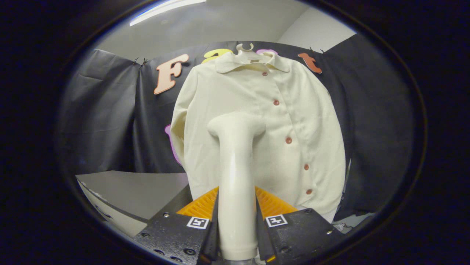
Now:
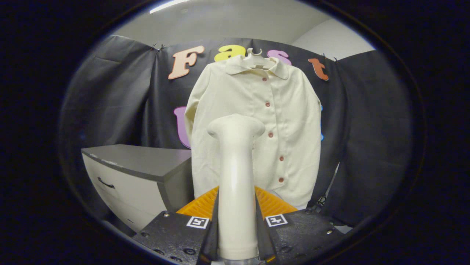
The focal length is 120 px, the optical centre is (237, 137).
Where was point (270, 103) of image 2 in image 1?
[278, 101]
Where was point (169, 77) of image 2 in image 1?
[154, 92]
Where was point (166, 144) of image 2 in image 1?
[162, 167]
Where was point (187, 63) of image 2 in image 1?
[172, 74]
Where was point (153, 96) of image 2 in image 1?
[140, 116]
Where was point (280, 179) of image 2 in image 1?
[308, 191]
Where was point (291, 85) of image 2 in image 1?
[295, 77]
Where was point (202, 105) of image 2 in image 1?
[192, 116]
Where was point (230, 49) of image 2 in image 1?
[216, 54]
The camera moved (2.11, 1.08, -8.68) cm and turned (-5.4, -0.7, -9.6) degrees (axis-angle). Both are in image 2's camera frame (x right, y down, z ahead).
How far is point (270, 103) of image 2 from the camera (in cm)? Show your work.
Same point in image 1: (278, 101)
Lens distortion: too large to triangulate
Depth by eye: about 34.1 cm
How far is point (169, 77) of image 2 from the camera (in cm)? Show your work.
Same point in image 1: (154, 92)
Lens distortion: too large to triangulate
Depth by eye: about 63.9 cm
